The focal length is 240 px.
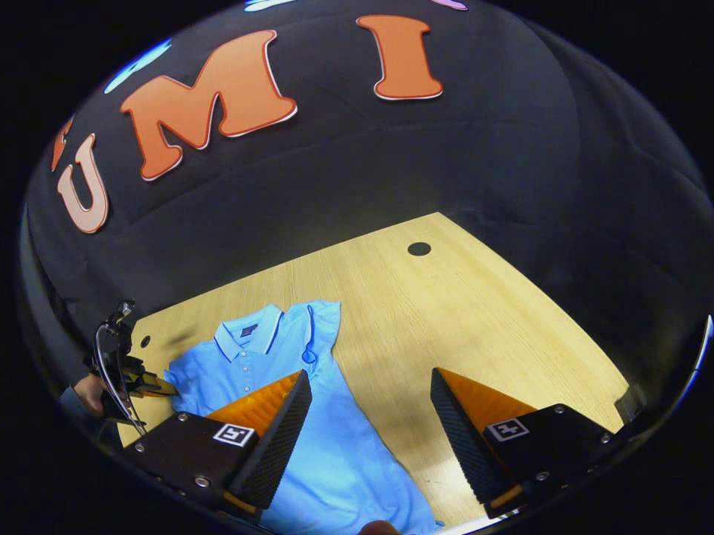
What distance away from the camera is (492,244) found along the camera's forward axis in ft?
2.15

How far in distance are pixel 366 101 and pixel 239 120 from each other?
0.24 metres

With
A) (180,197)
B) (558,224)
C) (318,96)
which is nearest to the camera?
(318,96)

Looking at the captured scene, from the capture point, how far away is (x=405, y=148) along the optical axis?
0.45 m

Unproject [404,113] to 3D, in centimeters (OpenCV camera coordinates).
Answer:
(9.5, -36.0, 38.3)

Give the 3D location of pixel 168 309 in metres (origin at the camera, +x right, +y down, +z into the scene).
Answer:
(-0.569, 0.137, 0.537)

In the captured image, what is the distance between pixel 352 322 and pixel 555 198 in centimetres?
63.4

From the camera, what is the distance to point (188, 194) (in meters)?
0.37

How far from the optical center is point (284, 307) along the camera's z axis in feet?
1.49

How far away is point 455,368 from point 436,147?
0.50 m

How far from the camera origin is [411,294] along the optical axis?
408 mm

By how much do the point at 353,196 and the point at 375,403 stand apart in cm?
45.2

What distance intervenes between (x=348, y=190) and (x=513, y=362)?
18.78 inches

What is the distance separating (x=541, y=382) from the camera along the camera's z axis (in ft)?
0.69

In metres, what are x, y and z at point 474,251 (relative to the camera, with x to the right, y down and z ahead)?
(0.247, -0.040, 0.458)

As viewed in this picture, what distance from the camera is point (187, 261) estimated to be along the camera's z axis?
1.580ft

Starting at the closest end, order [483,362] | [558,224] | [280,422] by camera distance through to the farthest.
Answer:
[280,422]
[483,362]
[558,224]

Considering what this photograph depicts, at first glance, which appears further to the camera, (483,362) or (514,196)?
(514,196)

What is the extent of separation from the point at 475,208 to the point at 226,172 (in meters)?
0.64

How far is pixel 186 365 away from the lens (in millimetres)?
358

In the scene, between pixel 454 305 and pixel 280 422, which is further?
pixel 454 305

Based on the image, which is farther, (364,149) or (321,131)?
(364,149)

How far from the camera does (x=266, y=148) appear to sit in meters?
0.37
